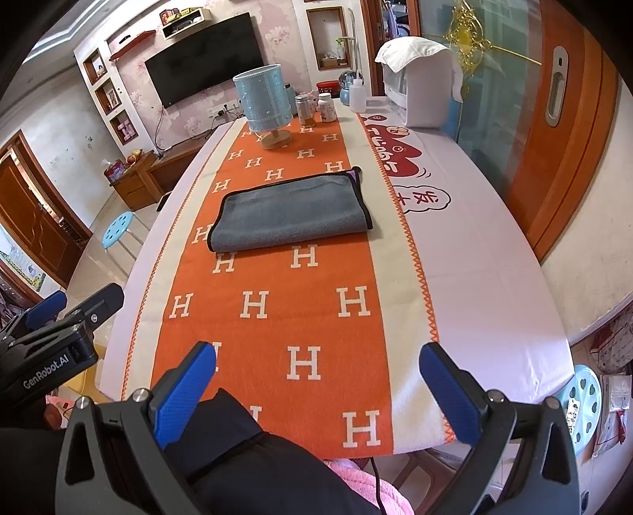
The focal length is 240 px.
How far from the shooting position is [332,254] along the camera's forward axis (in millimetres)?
390

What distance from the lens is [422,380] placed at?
25.9 centimetres

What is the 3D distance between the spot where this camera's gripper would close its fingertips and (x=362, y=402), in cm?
18.5

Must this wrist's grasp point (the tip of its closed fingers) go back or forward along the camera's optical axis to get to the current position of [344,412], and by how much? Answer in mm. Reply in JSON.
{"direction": "forward", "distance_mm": 127}

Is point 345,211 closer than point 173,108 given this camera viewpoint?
Yes

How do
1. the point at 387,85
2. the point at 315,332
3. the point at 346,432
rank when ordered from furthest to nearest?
the point at 387,85 > the point at 315,332 > the point at 346,432

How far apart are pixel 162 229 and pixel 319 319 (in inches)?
19.02

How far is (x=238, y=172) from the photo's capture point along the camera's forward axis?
60.5 centimetres

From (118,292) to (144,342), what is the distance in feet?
1.023

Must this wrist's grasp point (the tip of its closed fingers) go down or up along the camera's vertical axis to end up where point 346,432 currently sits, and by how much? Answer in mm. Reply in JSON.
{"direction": "down", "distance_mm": 152}

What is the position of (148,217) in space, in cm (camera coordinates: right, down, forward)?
(-172.8, -56.3, 199.3)

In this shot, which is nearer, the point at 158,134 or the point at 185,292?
the point at 185,292

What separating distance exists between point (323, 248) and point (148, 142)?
2.766 m

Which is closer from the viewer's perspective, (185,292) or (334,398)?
(334,398)

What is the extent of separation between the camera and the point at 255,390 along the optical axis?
28.7 cm

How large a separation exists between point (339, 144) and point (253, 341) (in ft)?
1.785

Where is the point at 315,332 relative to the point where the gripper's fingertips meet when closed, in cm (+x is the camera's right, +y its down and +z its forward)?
(-0.3, 4.5, 19.2)

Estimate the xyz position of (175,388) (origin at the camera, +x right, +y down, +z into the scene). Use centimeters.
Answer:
(-5.6, 4.6, 7.6)

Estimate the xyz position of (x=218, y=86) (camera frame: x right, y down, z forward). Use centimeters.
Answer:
(-93.2, -175.0, 164.1)

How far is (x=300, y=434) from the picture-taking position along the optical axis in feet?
0.809

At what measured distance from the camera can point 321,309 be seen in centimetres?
34.0

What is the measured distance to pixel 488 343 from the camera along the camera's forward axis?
264 mm

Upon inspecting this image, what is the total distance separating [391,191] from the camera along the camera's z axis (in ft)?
1.489

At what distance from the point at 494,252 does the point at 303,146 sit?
551 millimetres

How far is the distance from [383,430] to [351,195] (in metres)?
0.391

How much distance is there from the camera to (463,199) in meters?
0.419

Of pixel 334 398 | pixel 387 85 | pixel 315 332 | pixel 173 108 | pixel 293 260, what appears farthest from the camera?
pixel 173 108
